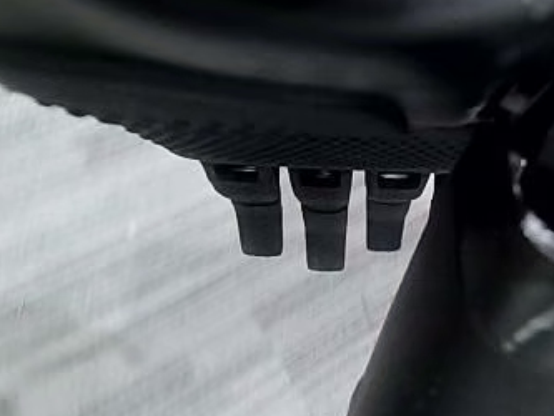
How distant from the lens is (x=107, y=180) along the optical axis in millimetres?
615

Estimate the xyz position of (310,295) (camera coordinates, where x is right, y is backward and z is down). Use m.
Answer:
(0.041, -0.631, 0.109)

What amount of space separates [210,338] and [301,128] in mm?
558

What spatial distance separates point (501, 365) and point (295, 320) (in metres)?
0.577

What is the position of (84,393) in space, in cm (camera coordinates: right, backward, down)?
(-19.6, -56.4, 19.5)

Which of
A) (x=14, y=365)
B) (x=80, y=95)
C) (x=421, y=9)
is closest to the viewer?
(x=421, y=9)

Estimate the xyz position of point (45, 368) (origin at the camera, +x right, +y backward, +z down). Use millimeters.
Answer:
(-230, -563, 166)

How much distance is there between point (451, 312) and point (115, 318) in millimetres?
569

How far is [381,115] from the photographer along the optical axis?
63mm

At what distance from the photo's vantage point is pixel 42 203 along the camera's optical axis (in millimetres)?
598

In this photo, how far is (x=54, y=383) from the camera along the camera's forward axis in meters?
0.562

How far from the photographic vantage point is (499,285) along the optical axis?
55 mm

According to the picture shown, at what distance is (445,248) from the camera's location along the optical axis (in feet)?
0.210

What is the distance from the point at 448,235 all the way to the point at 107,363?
1.873ft

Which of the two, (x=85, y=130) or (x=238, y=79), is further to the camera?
(x=85, y=130)

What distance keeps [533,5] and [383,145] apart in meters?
0.031

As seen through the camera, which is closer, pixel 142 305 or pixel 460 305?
pixel 460 305

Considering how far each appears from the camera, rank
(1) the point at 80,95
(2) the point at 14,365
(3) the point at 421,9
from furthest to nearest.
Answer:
(2) the point at 14,365, (1) the point at 80,95, (3) the point at 421,9

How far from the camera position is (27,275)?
1.905 ft

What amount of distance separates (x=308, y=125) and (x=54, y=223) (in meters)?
0.576

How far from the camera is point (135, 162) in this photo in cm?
62.4

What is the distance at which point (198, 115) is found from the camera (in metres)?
0.071

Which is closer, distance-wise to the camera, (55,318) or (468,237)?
(468,237)
